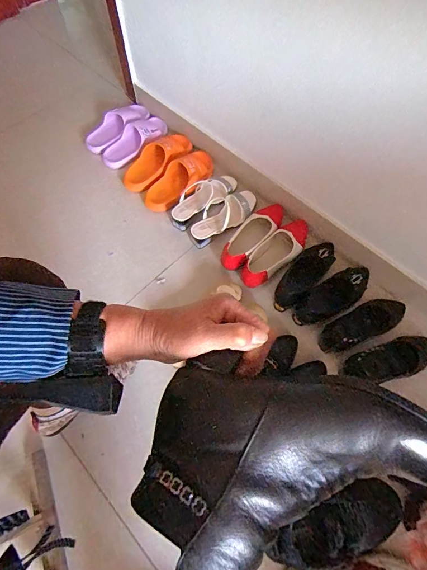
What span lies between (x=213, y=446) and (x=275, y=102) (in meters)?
0.950

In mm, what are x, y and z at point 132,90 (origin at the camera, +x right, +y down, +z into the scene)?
(-279, -675, 1122)

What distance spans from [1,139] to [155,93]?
57.4 centimetres

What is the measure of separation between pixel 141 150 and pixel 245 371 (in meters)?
0.901

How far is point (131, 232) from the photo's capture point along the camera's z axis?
97.4cm

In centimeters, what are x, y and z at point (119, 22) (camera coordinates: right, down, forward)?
(-28.2, -78.6, 94.2)

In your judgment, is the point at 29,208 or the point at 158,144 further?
the point at 29,208

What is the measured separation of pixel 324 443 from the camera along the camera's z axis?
0.275 m

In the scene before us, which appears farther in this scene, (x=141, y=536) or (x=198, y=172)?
(x=198, y=172)

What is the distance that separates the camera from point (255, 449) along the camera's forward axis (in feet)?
0.885

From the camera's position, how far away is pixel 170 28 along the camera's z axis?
894mm

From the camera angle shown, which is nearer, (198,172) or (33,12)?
(198,172)

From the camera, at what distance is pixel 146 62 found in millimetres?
1011

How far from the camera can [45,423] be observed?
0.698 meters

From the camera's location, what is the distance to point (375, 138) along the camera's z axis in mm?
935

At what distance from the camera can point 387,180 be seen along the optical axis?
97.5 centimetres

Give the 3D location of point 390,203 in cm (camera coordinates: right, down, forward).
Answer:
(52.4, -24.6, 101.1)

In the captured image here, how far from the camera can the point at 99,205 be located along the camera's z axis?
101.4cm

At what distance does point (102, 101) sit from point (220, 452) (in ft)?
3.821

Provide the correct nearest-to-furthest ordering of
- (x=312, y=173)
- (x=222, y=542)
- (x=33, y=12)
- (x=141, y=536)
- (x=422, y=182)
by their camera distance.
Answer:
(x=222, y=542)
(x=141, y=536)
(x=422, y=182)
(x=312, y=173)
(x=33, y=12)

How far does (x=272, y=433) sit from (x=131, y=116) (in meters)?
1.067

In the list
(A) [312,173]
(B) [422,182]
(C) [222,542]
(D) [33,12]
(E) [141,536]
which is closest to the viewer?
(C) [222,542]

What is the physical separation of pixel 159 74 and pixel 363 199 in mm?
750
